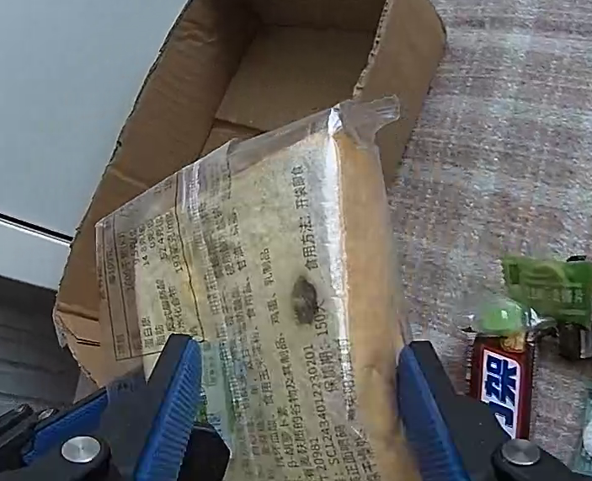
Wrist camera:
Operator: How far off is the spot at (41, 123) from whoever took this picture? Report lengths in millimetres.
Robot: Depth: 347 mm.
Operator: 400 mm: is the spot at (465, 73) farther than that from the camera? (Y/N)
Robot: N.
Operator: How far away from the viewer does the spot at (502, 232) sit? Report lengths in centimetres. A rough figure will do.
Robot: I'd estimate 22 cm.
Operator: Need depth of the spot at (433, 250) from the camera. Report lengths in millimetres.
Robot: It's 238 mm away.
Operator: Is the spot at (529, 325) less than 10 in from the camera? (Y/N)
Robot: Y.
